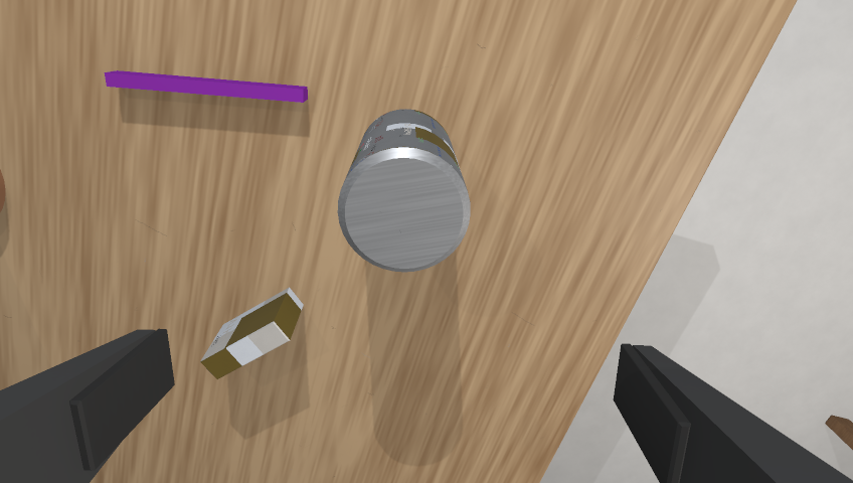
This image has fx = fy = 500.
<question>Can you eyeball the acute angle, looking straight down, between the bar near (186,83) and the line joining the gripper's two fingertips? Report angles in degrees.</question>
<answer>4 degrees</answer>
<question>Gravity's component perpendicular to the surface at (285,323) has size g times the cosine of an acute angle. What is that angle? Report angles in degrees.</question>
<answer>90 degrees</answer>
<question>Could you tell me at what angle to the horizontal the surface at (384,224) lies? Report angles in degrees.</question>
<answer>0 degrees</answer>
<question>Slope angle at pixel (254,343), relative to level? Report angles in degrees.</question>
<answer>0 degrees</answer>
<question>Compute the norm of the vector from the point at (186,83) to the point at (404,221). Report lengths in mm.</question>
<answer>184 millimeters</answer>
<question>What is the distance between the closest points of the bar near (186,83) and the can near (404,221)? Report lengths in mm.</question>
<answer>44 millimeters</answer>
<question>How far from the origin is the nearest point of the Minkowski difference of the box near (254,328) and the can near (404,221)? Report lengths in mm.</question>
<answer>108 millimeters</answer>
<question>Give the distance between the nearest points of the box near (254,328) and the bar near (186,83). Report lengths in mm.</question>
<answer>146 millimeters</answer>
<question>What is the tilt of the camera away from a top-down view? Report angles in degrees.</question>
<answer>24 degrees</answer>
